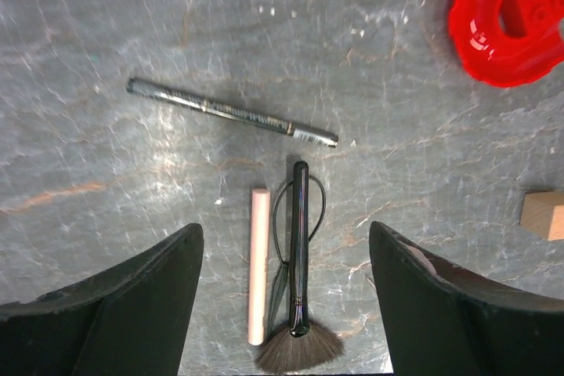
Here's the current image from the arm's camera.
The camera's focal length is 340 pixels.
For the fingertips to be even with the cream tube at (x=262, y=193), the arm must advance 69mm.
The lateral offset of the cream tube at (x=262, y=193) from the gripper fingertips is 16mm to the left.
